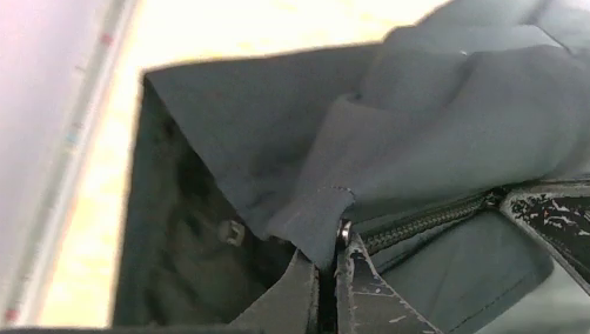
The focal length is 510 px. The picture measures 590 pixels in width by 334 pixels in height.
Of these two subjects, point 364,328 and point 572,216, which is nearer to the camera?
point 364,328

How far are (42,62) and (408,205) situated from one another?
16.59 inches

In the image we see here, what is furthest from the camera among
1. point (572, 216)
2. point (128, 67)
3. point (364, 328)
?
point (128, 67)

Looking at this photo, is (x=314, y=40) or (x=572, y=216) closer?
(x=572, y=216)

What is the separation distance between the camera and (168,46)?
50.7 centimetres

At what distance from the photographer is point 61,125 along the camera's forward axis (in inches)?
19.28

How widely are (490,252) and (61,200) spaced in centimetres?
36.8

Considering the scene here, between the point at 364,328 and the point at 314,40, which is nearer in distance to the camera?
the point at 364,328

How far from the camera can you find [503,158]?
0.663ft

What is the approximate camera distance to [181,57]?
50.2cm

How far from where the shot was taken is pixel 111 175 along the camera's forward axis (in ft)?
1.496

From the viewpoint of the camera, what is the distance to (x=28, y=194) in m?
0.460

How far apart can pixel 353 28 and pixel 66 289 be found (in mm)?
350

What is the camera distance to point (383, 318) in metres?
0.082

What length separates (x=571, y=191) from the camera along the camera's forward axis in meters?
0.199

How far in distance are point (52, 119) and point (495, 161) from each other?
42.1 cm

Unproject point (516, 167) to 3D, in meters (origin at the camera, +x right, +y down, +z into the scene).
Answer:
(0.093, 0.000, 0.206)

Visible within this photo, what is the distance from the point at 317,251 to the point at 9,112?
0.420 m

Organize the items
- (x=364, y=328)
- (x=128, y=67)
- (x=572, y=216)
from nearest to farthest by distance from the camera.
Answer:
(x=364, y=328) < (x=572, y=216) < (x=128, y=67)

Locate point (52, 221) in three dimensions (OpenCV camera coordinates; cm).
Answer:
(-20.4, 4.6, 44.3)

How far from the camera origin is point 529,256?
0.229 meters

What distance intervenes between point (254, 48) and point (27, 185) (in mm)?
239

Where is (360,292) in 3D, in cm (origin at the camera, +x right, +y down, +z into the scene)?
(1.3, 2.4, 9.6)
